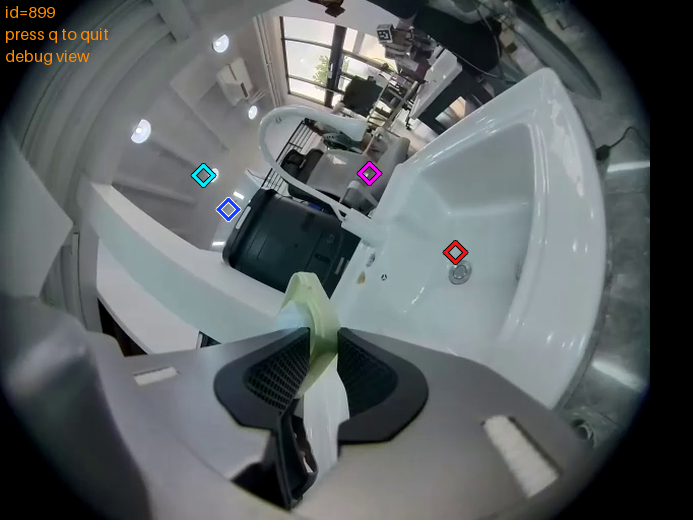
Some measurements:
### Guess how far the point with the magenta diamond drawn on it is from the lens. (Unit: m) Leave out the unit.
1.11

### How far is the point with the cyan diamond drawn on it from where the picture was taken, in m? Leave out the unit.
4.32

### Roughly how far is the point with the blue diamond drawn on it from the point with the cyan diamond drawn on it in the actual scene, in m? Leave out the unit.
1.67

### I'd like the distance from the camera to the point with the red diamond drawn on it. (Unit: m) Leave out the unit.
0.31

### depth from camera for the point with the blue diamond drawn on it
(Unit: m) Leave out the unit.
4.81

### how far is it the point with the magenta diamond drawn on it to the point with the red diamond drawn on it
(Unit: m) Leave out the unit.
1.02

